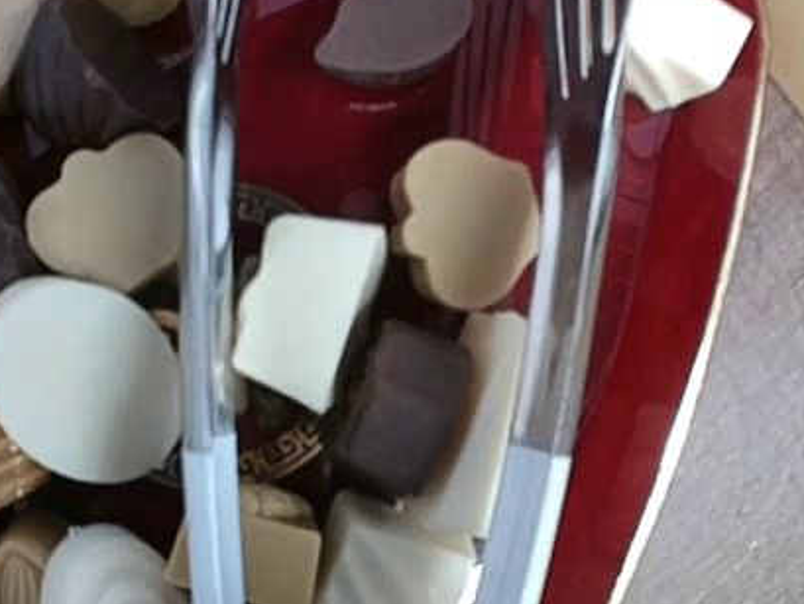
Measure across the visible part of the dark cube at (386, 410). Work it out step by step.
Real span ≈ 1.9 cm
Endpoints: (344, 394), (458, 439)
Span in the image = √((458 − 344)² + (439 − 394)²) = 123 px
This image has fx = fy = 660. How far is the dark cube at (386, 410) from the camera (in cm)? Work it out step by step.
Depth = focal length × real span ÷ span in the image = 660 × 1.9 ÷ 123 = 10.2 cm
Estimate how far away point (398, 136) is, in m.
0.12
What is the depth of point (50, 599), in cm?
9.3
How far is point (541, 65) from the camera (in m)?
0.12
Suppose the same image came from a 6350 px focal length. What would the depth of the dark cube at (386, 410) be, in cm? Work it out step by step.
Depth = focal length × real span ÷ span in the image = 6350 × 1.9 ÷ 123 = 98.1 cm
